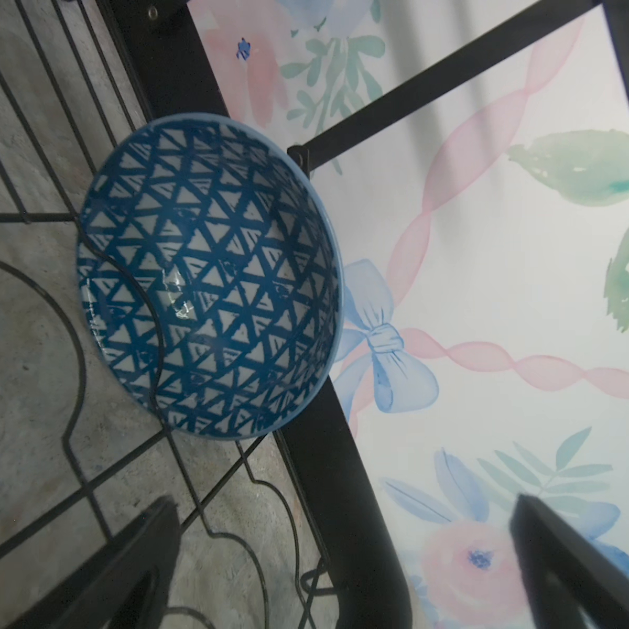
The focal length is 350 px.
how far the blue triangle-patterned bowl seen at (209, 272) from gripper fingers 129mm
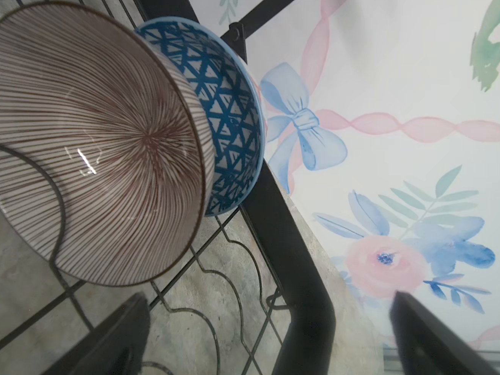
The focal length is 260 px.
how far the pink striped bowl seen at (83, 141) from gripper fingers 130mm
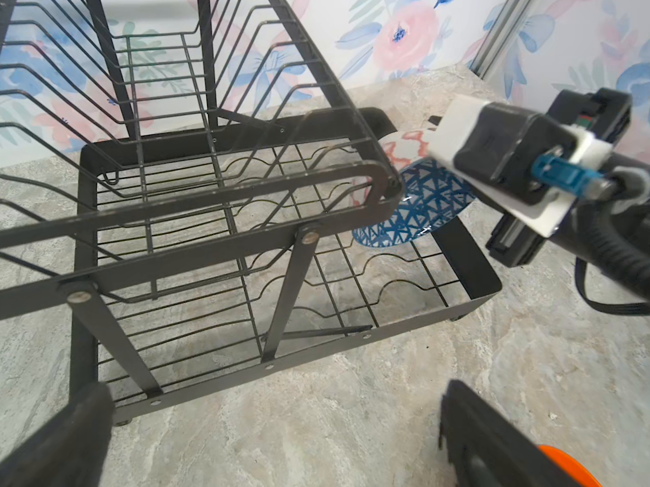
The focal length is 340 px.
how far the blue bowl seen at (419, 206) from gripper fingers 205mm
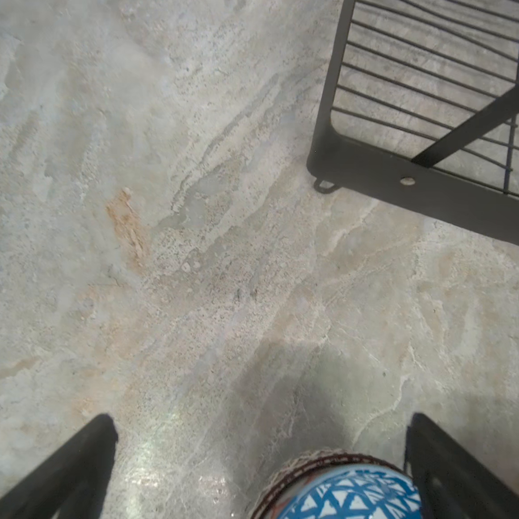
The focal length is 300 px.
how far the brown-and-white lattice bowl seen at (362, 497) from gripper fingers 68mm
